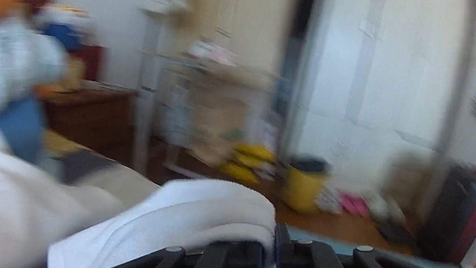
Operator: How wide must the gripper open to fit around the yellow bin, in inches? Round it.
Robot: 8
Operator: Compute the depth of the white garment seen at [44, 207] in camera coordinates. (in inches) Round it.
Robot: 9
